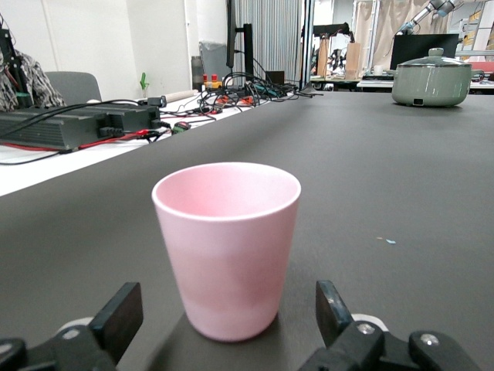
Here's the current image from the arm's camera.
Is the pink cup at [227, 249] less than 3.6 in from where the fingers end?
Yes

